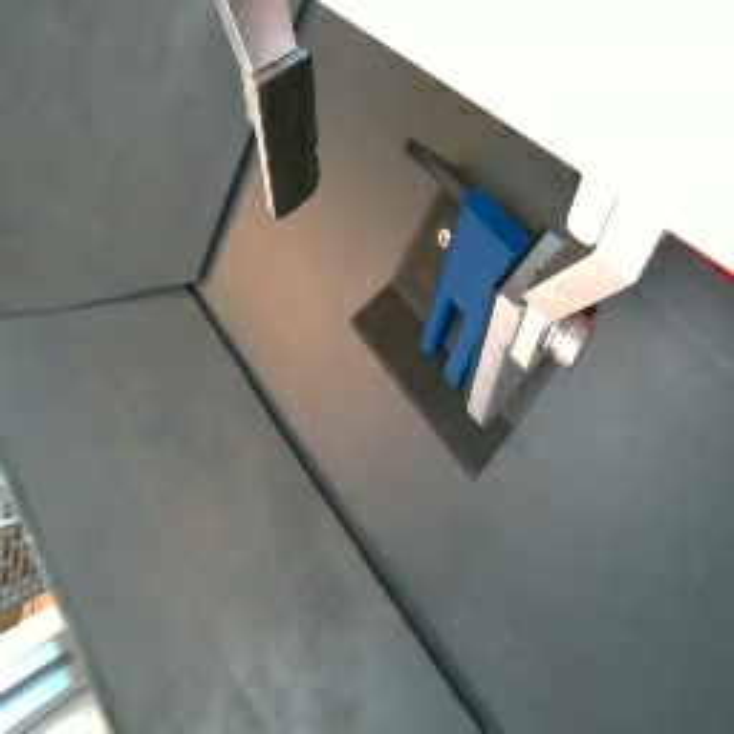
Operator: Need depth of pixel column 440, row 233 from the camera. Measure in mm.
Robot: About 310mm
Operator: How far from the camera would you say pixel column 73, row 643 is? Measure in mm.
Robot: About 356mm
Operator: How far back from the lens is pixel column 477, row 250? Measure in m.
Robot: About 0.241m
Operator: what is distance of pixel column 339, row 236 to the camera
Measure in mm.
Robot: About 367mm
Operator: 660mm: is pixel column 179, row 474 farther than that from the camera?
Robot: No
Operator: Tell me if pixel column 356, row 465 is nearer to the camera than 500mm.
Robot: Yes
